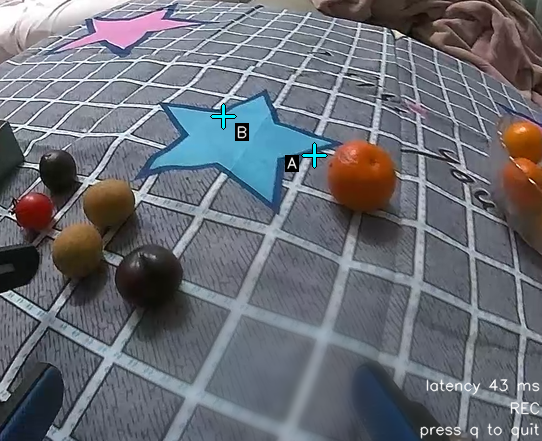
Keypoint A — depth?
22.5cm
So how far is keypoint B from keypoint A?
7.4cm
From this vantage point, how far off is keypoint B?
24.7cm
